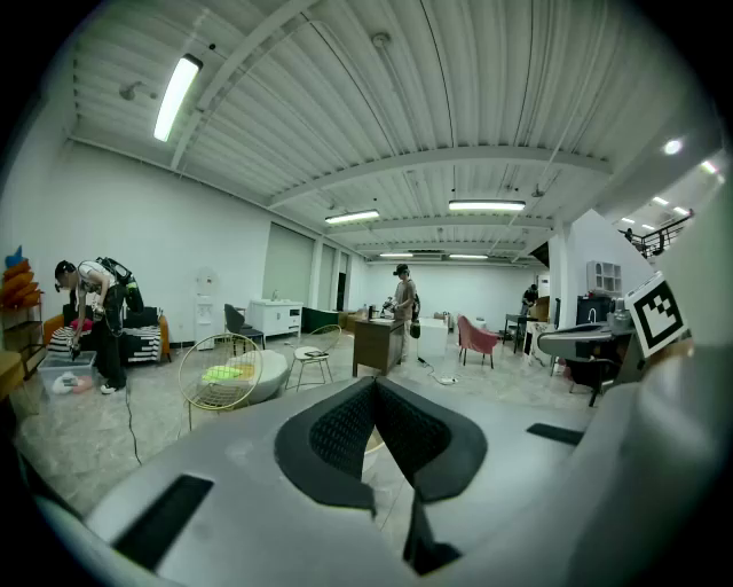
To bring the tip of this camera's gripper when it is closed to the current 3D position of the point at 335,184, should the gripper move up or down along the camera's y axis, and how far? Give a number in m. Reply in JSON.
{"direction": "up", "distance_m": 1.604}

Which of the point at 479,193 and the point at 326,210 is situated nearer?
the point at 479,193

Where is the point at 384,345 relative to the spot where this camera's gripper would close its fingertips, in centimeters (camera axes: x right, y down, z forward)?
(16.6, 53.2, 179.9)

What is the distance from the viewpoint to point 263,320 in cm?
276.2

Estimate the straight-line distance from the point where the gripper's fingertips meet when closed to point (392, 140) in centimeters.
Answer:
226.9

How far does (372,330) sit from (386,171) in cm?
194.1

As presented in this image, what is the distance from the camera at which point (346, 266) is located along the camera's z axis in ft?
17.485

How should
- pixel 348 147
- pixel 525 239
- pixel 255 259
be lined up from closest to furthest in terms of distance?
1. pixel 348 147
2. pixel 255 259
3. pixel 525 239

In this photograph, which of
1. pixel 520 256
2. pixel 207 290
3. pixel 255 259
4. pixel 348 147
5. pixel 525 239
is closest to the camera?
pixel 348 147

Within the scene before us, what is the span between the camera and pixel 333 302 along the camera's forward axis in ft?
17.057

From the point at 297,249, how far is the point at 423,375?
3806mm

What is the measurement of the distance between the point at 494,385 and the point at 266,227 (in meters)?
4.675

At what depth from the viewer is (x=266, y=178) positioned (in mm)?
2209

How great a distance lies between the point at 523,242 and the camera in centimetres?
355.7

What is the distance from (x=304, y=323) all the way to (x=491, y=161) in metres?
4.419

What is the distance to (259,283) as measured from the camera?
3079 mm

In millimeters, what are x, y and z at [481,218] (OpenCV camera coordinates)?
(2199, -1481, 2868)

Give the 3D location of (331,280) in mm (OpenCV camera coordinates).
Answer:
(-1146, -426, 5227)

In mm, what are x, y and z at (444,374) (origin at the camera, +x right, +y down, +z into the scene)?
(1079, 1139, 2211)

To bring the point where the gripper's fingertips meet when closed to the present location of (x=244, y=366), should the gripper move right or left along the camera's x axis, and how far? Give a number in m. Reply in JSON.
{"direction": "left", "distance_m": 1.303}

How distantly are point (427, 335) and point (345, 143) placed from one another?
3261 millimetres

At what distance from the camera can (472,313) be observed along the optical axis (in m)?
4.766

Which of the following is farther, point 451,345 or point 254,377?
point 451,345

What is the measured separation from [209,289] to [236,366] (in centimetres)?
150.2

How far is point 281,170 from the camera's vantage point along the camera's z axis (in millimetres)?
2060

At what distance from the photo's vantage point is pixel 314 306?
4.489 m
